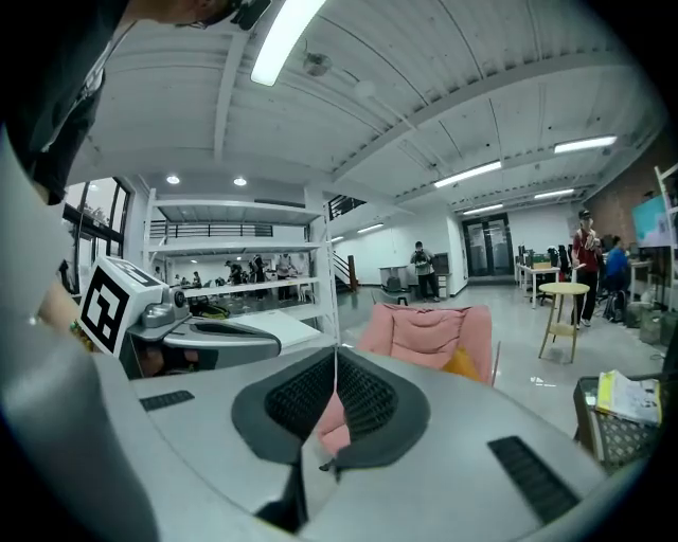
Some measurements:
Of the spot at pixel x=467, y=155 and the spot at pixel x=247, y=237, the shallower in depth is the spot at pixel x=467, y=155.
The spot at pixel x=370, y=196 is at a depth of 3.54 m.
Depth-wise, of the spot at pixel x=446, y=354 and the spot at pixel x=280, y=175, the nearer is the spot at pixel x=446, y=354.
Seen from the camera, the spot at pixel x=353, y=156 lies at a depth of 2.35 m.
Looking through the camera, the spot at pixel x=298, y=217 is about 2.13 m away.
